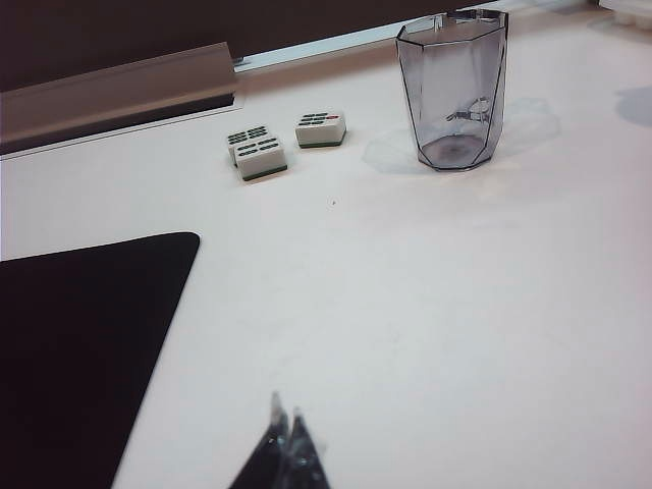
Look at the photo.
From where the picture was taken, point (22, 470) is about 22.9 centimetres away.
From where the picture was taken, point (441, 132) is about 36.4 centimetres away.
From where the picture was taken, point (31, 324) is about 31.8 centimetres away.
From where the picture was taken, point (238, 364) is about 26.1 centimetres away.
From where the picture was taken, point (26, 357) is about 29.3 centimetres away.
From where the picture was taken, point (34, 37) is about 63.9 centimetres away.
